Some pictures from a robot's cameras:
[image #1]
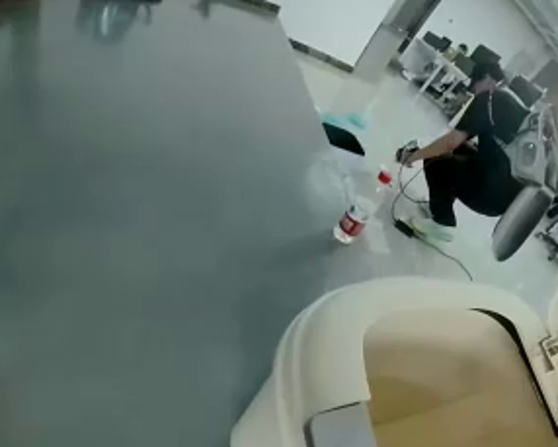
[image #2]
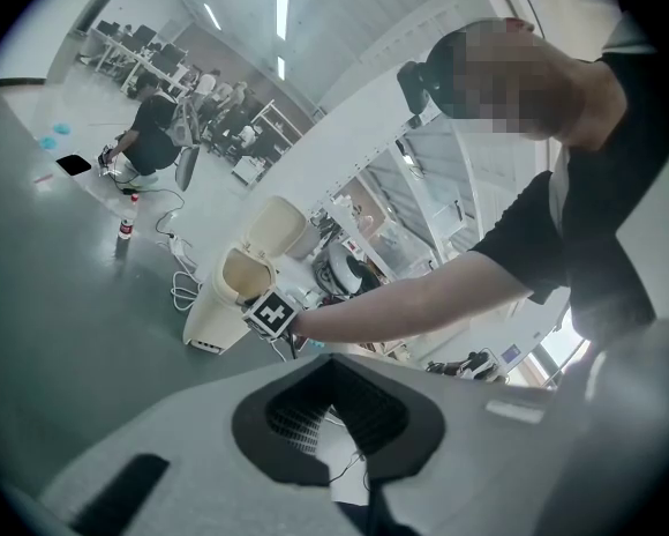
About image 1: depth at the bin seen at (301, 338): 13.1 cm.
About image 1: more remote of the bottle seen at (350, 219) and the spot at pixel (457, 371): The bottle seen at (350, 219).
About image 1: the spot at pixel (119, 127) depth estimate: 83.3 cm.
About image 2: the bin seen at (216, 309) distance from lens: 42.9 cm.
